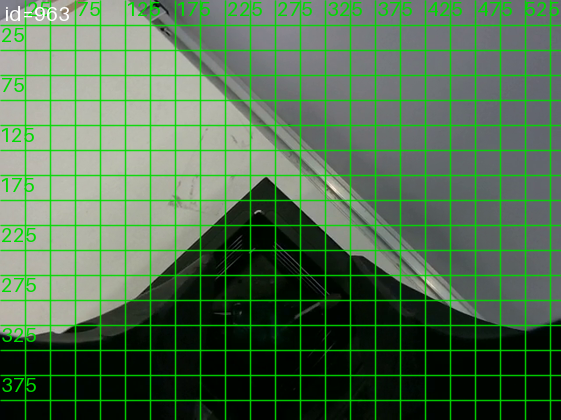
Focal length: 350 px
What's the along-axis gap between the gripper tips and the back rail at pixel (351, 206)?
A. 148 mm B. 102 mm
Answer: A.
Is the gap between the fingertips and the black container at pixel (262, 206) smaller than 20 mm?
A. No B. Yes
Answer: A.
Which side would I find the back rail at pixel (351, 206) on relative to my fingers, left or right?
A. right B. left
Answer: A.
